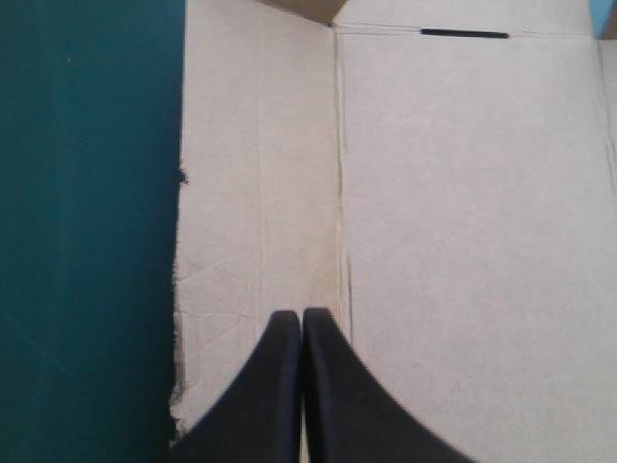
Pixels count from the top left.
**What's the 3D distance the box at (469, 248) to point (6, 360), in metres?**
About 0.263 m

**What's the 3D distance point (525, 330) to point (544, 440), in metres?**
About 0.058 m

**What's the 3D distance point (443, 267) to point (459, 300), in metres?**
About 0.020 m

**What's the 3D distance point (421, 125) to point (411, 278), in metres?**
About 0.096 m

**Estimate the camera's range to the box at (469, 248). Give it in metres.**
About 0.312 m

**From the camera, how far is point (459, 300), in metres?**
About 0.305 m

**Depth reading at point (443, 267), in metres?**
About 0.308 m

